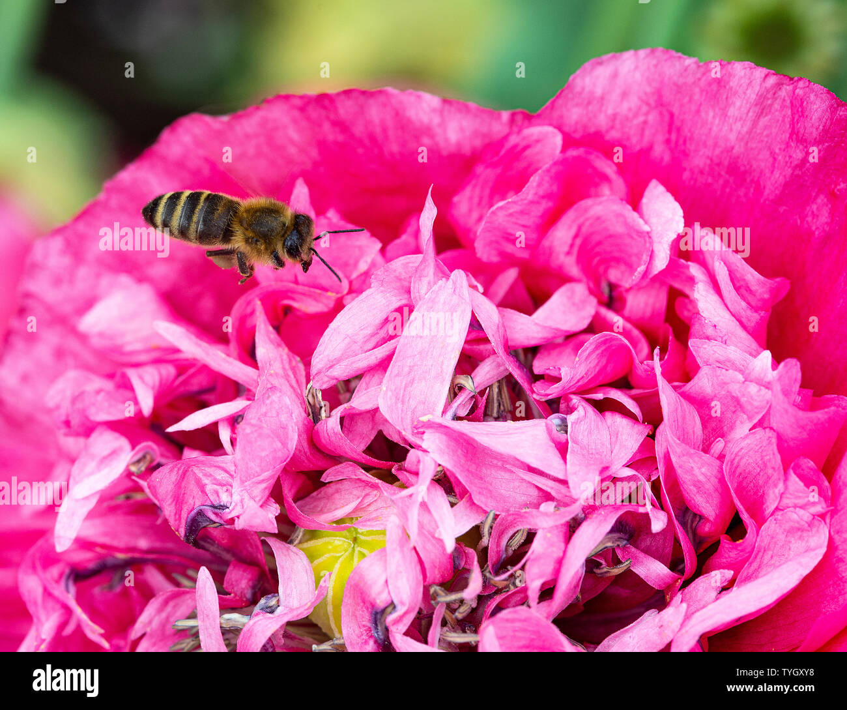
Of the surface at (487, 44) and the surface at (690, 484), which has the smaller depth? Reply in plain English. Of the surface at (487, 44) and the surface at (690, 484), the camera is closer to the surface at (690, 484).
In this picture, how far from the camera is the honey bee? Reply in plain English. In this image, the depth of the honey bee is roughly 11.0 centimeters.
Checking: how far is the yellow seed pod at (336, 566) from the surface at (690, 484)? Reply in plain English. Between the yellow seed pod at (336, 566) and the surface at (690, 484), the distance is 2.6 centimeters.
Find out if the yellow seed pod is farther than 4 centimeters from the camera Yes
